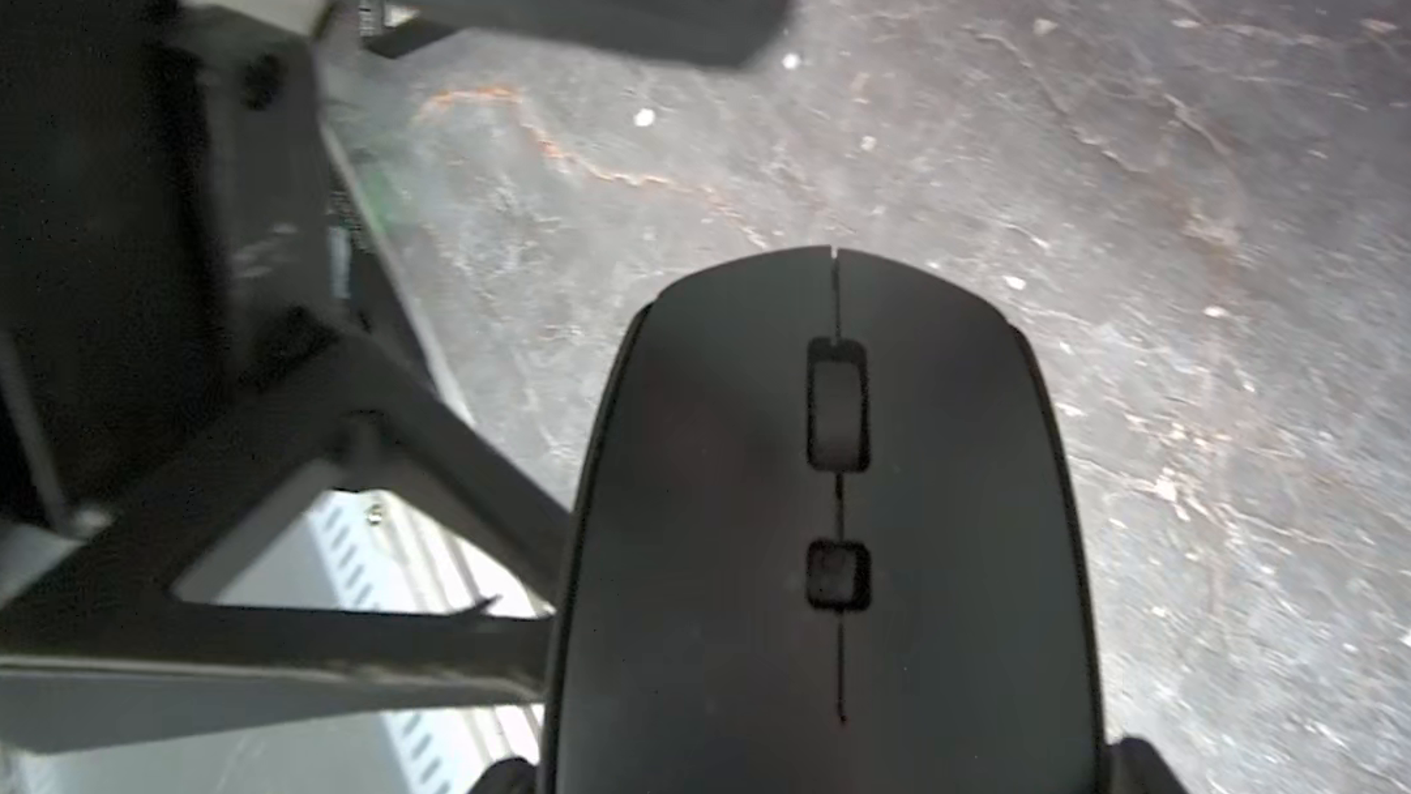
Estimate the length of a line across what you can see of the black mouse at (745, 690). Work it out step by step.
Actual size ≈ 5.0 cm
Edge pixels: (551, 690), (1098, 690)
Apparent size = 1098 - 551 = 547 px
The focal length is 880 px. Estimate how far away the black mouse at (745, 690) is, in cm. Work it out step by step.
Distance = focal length × actual size / apparent size = 880 × 5.0 / 547 = 8.0 cm
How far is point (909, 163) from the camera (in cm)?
29.9
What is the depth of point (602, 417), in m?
0.09
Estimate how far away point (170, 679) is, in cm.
10.9
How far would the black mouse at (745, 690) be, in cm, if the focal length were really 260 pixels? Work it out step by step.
Distance = focal length × actual size / apparent size = 260 × 5.0 / 547 = 2.4 cm
